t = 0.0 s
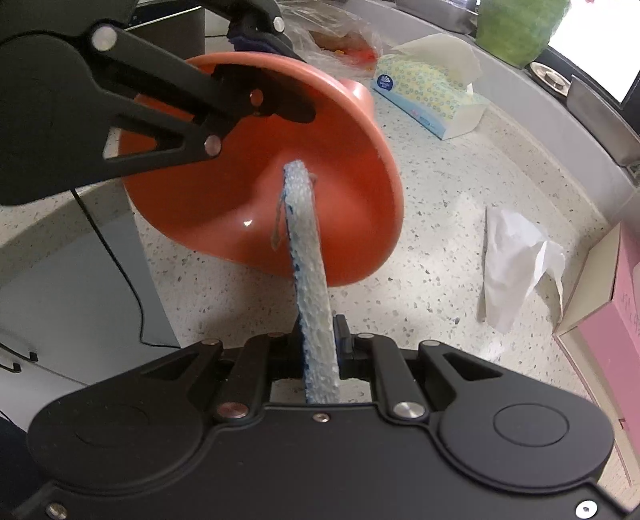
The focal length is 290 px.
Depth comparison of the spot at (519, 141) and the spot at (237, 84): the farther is the spot at (519, 141).
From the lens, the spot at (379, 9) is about 37.8 cm away.
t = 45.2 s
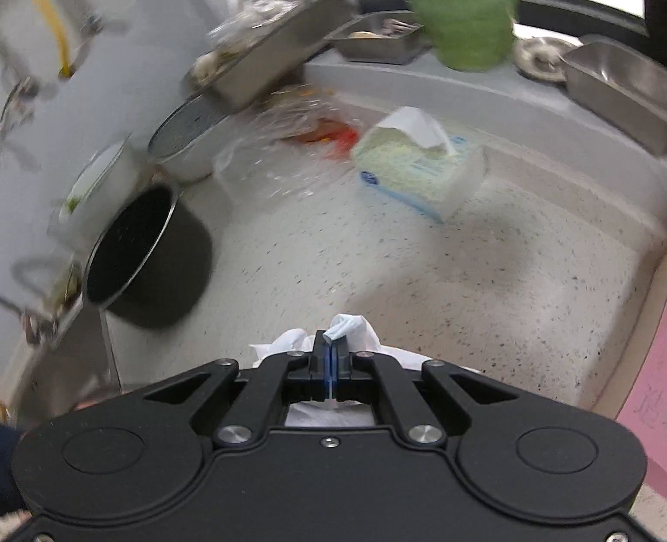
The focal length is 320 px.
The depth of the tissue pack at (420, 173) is 31.1 cm.
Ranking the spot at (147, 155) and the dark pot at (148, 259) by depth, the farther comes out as the spot at (147, 155).
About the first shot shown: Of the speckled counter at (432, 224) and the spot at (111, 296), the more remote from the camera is the speckled counter at (432, 224).
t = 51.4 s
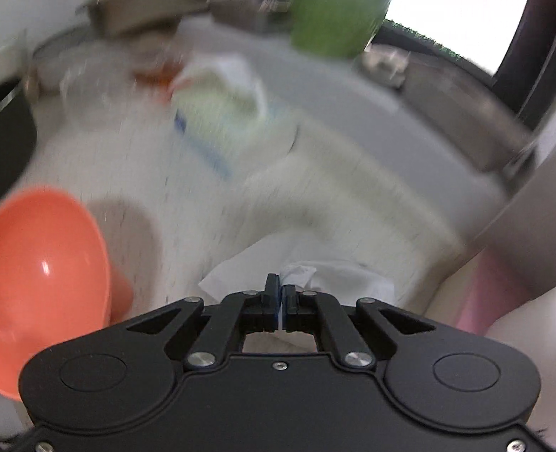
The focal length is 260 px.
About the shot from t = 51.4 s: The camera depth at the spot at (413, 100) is 20.1 cm.
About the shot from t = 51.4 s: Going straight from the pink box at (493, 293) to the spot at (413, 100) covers 18.0 cm.
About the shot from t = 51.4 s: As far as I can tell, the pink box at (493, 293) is 15.4 cm from the camera.
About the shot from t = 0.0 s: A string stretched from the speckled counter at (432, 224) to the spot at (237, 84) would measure 19.7 cm.
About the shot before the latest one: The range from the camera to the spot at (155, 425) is 5.4 cm.
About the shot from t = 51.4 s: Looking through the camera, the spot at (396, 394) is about 4.3 cm away.
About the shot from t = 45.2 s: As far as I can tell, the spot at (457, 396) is 7.0 cm from the camera.
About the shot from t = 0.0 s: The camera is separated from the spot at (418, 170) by 27.7 cm.
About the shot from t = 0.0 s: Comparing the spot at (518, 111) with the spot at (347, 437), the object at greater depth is the spot at (518, 111).
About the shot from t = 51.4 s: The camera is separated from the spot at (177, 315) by 7.4 cm.
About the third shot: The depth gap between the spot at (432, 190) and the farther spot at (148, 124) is 9.3 cm.
